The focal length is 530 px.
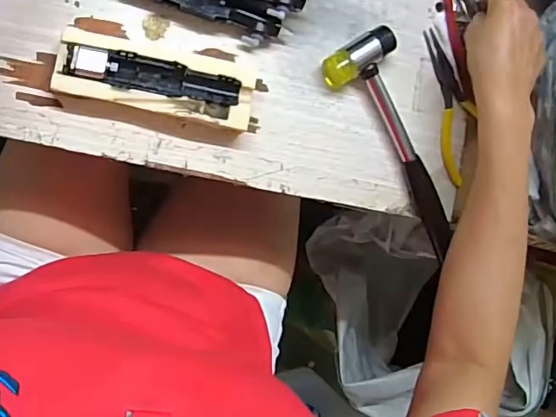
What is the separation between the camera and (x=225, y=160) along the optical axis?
0.386 metres

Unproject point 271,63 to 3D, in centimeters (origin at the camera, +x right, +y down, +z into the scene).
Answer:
(-0.3, -10.7, 38.9)

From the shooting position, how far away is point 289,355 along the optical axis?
1.149 metres

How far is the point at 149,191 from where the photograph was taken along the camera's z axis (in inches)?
22.96

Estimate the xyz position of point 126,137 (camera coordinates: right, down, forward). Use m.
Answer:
(-0.107, -0.050, 0.362)

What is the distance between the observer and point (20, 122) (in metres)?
0.337

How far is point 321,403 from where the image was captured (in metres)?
1.137

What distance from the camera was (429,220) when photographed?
436mm

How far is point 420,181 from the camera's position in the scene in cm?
42.8

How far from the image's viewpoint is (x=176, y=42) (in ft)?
1.194

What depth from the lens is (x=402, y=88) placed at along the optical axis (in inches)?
16.95
